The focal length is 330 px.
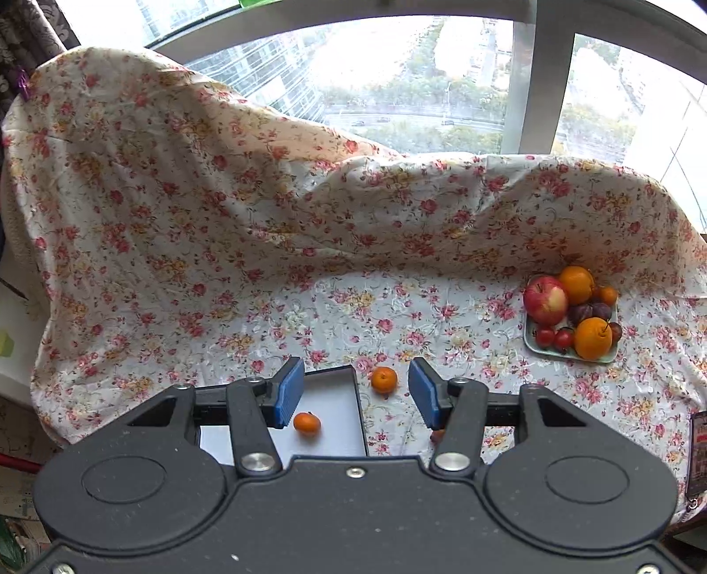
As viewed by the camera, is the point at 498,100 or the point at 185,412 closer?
the point at 185,412

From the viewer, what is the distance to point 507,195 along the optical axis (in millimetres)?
445

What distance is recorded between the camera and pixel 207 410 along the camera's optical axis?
8.9 centimetres

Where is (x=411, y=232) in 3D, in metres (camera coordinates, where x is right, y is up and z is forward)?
(0.089, 0.090, 0.531)

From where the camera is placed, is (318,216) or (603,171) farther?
(318,216)

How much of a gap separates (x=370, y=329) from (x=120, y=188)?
19.35 inches

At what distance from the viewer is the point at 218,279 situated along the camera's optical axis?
593 millimetres

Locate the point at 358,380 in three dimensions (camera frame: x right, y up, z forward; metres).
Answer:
(0.002, -0.150, 0.520)

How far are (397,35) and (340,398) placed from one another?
2.016 ft

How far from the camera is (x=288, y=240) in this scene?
568 millimetres

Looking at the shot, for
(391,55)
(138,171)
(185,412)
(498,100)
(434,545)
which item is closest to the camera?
(434,545)

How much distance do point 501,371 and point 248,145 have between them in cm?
53.9

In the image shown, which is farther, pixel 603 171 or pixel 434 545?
pixel 603 171

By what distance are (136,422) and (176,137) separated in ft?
1.59

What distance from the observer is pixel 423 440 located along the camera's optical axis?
0.45 m

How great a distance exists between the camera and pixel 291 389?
116mm

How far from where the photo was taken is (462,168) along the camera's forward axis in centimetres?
45.4

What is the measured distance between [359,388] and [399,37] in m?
0.59

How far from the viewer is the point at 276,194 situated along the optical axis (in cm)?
53.1

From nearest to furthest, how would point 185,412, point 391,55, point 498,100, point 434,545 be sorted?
point 434,545 → point 185,412 → point 391,55 → point 498,100

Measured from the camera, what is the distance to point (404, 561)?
0.120 feet

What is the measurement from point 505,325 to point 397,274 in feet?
0.70

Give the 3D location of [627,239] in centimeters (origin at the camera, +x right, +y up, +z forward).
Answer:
(46.2, 8.2, 41.9)
